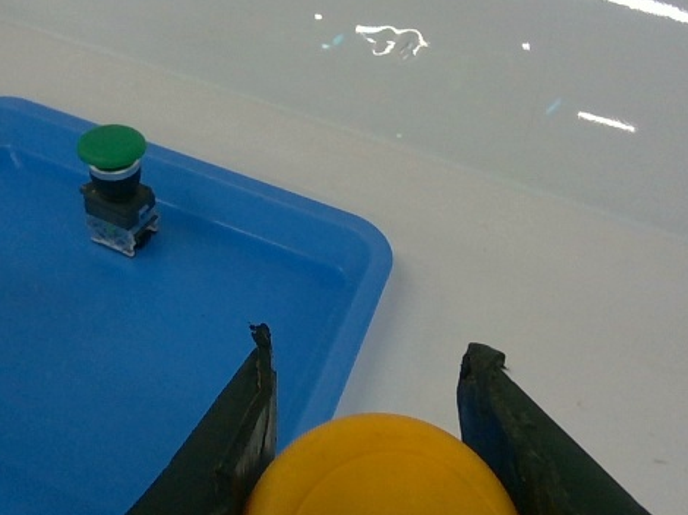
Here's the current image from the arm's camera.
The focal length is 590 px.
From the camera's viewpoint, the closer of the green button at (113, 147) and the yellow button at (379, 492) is the yellow button.
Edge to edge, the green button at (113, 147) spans 4 cm.
